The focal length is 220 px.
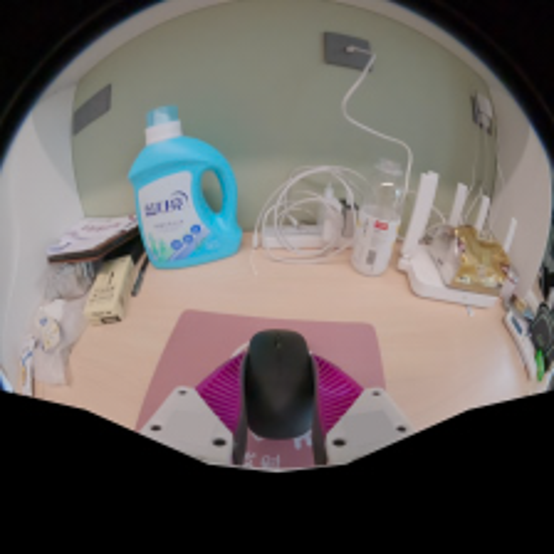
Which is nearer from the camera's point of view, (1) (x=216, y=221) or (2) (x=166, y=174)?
(2) (x=166, y=174)

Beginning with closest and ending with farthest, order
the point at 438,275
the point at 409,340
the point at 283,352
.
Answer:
the point at 283,352 → the point at 409,340 → the point at 438,275

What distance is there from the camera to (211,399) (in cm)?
9.2

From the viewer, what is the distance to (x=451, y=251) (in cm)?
25.3

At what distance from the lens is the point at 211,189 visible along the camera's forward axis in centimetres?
37.7

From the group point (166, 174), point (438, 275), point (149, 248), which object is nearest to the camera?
point (166, 174)

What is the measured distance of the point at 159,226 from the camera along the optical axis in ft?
0.999

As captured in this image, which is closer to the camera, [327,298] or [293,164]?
[327,298]

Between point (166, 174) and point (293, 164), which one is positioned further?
point (293, 164)

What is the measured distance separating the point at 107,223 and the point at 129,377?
40.1cm

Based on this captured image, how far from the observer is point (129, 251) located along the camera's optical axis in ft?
1.202

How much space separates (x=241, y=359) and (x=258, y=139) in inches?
14.22

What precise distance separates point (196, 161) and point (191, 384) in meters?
0.293

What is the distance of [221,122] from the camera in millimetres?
311

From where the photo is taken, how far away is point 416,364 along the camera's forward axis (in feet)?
0.684

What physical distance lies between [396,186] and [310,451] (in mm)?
331

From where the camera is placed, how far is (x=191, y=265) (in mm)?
363

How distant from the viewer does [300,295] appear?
30.9 cm

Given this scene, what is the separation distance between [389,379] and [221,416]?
201mm

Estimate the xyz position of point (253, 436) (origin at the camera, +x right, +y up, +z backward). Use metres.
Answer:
(-0.022, -0.150, -0.160)

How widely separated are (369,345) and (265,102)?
413 mm

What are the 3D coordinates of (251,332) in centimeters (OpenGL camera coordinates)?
(-3.2, -6.9, -25.9)

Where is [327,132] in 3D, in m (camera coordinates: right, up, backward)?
(0.090, 0.258, -0.317)
